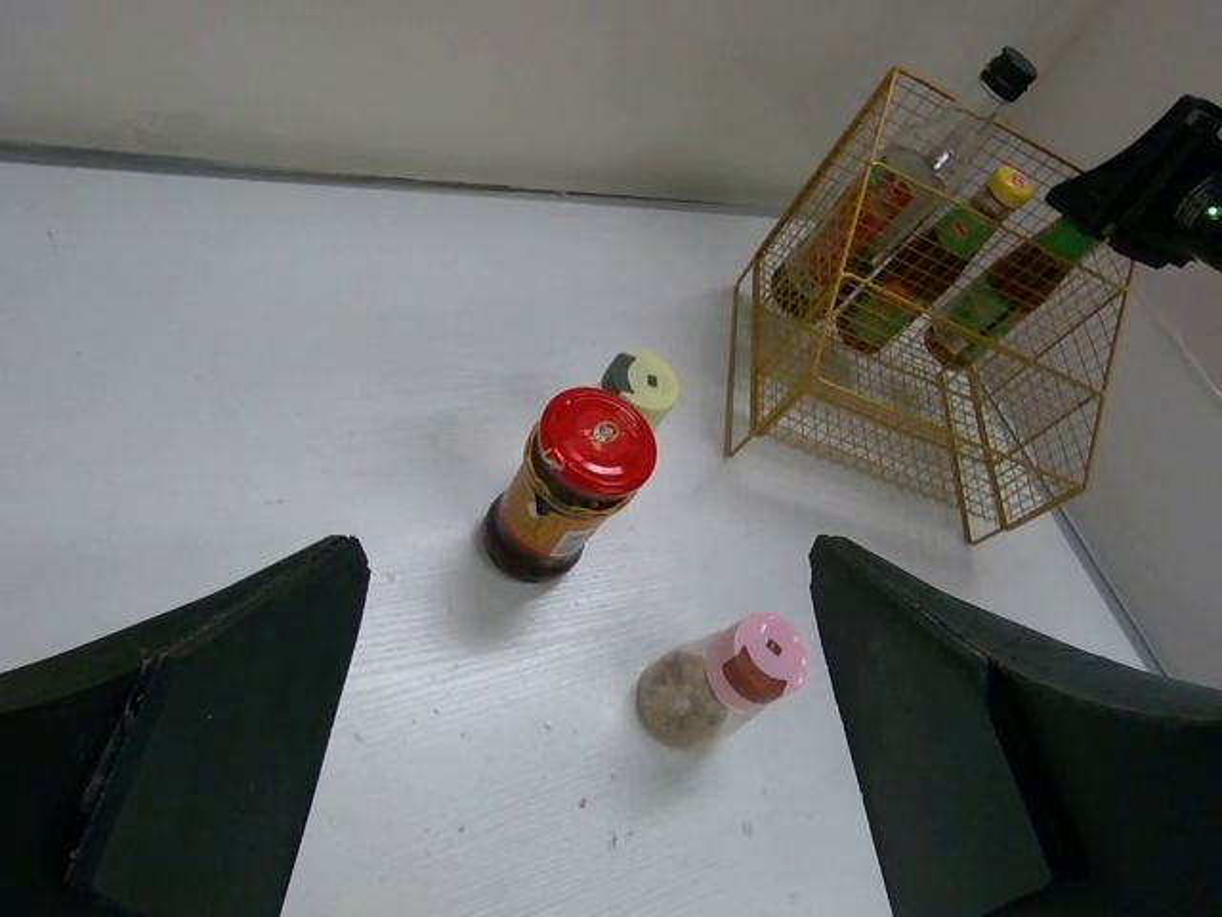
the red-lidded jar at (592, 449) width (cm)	5.4
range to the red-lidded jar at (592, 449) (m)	0.382
